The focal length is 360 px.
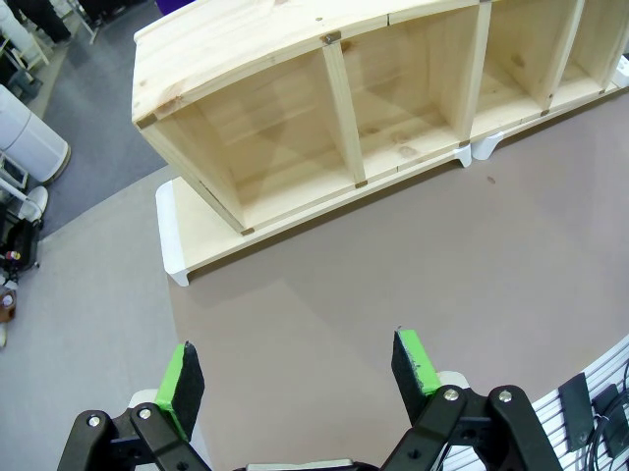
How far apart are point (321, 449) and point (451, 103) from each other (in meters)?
0.556

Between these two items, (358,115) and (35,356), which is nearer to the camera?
(358,115)

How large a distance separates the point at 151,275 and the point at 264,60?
121.0cm

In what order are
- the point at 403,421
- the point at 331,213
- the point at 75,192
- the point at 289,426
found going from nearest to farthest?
the point at 403,421 → the point at 289,426 → the point at 331,213 → the point at 75,192

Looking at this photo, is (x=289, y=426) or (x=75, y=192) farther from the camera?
(x=75, y=192)

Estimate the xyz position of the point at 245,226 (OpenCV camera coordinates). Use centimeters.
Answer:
(-10.6, -2.2, 54.0)

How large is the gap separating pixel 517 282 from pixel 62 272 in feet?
5.977

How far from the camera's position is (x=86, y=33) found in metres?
2.700

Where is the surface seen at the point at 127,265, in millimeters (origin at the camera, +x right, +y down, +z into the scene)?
(-784, 104, 1354)

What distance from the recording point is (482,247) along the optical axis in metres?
0.520

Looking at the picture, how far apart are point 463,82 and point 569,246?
0.318 m

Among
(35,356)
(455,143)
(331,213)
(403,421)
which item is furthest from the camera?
(35,356)

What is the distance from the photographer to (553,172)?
0.536 m

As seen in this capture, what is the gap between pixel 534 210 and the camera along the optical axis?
1.706 feet

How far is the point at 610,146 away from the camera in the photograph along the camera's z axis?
524 millimetres

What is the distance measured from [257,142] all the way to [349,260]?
26.1 centimetres

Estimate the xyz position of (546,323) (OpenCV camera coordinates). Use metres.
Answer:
(0.353, 0.126, 0.450)

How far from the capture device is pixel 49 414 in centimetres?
115.8

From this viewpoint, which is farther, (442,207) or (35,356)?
(35,356)

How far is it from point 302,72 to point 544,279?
20.06 inches

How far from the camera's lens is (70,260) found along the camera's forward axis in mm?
1456

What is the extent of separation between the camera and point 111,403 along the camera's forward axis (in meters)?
1.125

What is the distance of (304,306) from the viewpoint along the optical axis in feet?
1.802
